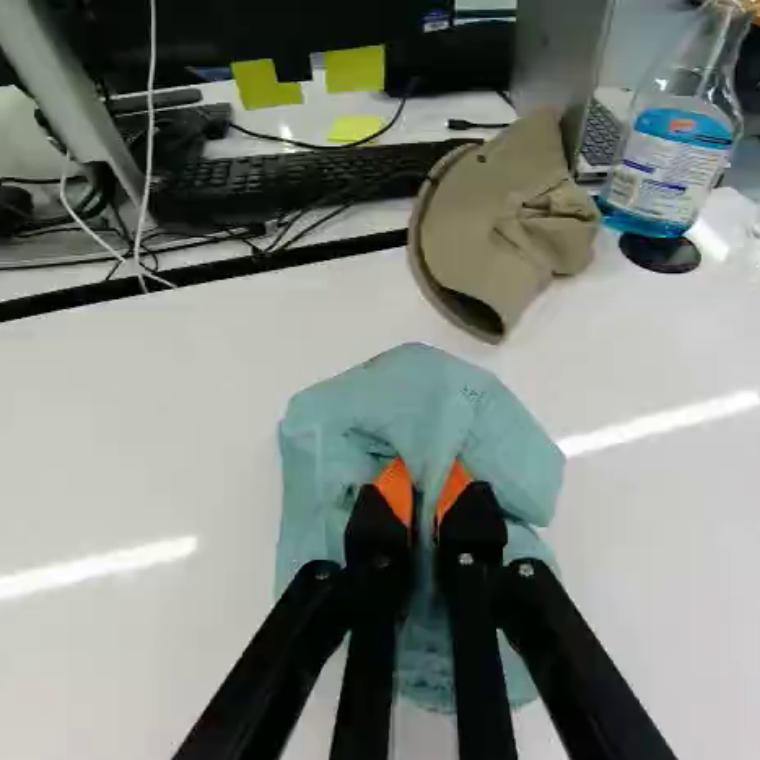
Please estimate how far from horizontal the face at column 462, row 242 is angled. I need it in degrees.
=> 13 degrees
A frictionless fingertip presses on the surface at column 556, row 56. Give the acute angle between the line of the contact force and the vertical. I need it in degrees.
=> 87 degrees
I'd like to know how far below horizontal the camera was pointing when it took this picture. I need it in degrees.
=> 52 degrees
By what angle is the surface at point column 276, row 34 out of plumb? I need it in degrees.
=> 5 degrees
